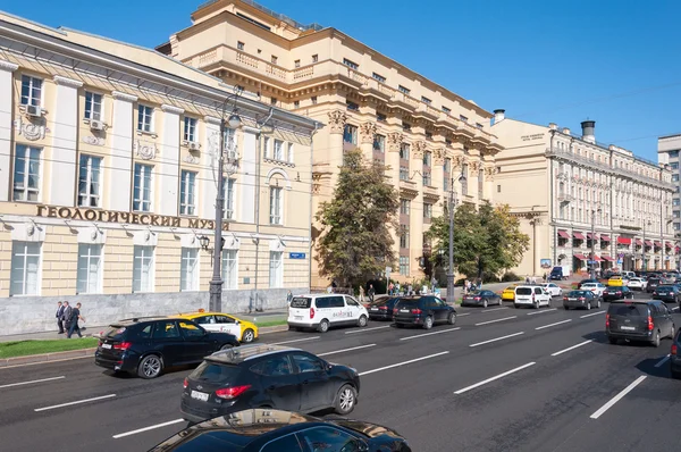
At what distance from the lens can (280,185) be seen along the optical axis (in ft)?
115

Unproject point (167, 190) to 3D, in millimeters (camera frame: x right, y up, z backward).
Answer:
(-9470, 1956, -28422)

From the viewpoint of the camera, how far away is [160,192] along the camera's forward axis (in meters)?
28.2

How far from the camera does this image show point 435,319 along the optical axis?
25344mm

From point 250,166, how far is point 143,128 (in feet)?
23.5

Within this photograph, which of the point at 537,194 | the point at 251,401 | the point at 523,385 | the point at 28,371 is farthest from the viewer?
the point at 537,194

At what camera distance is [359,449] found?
18.0 feet

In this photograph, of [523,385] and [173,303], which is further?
[173,303]

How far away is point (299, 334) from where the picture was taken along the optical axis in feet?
77.5

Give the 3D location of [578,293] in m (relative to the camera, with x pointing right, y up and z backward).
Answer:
(16.69, -4.74, -36.47)

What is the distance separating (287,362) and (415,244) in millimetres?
46622

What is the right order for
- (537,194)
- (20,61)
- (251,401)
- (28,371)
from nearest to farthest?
(251,401) < (28,371) < (20,61) < (537,194)

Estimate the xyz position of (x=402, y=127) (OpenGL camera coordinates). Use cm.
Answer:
(654, 1038, -5494)

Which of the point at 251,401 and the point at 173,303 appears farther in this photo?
the point at 173,303

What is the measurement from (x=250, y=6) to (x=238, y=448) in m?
51.1

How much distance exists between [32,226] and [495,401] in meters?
21.1

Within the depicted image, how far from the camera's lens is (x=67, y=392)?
12398mm

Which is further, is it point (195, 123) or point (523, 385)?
point (195, 123)

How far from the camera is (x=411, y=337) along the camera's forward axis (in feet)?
72.0

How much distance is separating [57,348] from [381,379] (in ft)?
39.0

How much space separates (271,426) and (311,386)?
451 cm

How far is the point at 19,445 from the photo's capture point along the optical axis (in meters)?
8.51

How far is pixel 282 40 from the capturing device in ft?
169
